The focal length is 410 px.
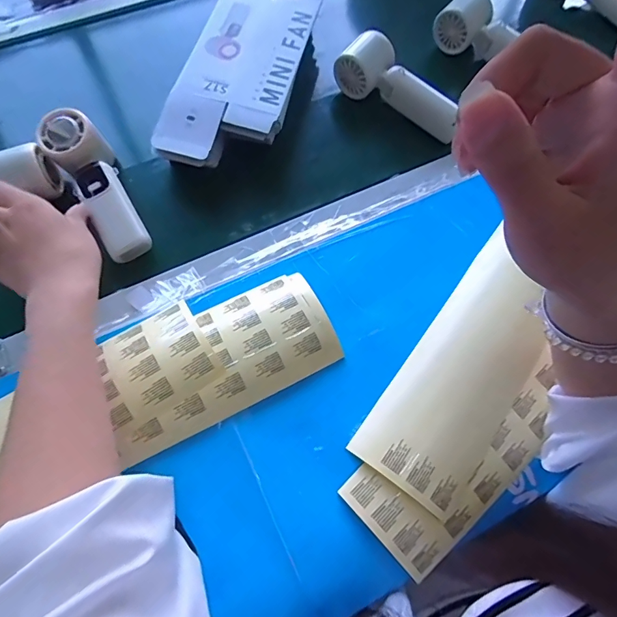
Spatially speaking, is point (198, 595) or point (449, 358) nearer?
point (198, 595)

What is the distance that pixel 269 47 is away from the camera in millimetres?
465

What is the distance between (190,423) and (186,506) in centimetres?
6.3

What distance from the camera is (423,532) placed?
1.040 feet

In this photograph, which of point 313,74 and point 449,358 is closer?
point 449,358

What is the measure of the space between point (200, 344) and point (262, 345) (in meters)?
0.053

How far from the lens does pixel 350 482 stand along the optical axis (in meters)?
0.331

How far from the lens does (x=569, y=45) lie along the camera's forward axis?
0.149 meters

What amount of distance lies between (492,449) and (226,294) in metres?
0.273

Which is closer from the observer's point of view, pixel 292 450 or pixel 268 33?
pixel 292 450

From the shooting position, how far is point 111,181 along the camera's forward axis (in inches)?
16.41

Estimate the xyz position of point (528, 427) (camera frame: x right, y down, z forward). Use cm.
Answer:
(18.9, 10.2, 35.0)

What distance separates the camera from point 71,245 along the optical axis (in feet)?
1.074

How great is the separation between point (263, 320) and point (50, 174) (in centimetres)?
28.5

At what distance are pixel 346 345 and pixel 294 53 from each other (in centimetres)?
34.3

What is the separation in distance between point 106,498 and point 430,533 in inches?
9.35

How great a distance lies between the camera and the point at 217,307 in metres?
0.378

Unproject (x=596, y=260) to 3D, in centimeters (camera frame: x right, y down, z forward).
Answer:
(11.9, -2.0, 16.8)

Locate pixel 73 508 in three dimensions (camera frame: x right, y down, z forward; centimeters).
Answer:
(-12.5, 10.6, 21.5)

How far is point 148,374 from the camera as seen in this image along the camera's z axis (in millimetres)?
336

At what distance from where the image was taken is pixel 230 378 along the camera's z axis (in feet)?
1.131

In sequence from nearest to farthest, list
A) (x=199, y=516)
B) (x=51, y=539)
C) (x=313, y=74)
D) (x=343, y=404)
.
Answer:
(x=51, y=539) < (x=199, y=516) < (x=343, y=404) < (x=313, y=74)

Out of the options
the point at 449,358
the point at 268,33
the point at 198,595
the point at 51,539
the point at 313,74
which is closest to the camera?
the point at 51,539
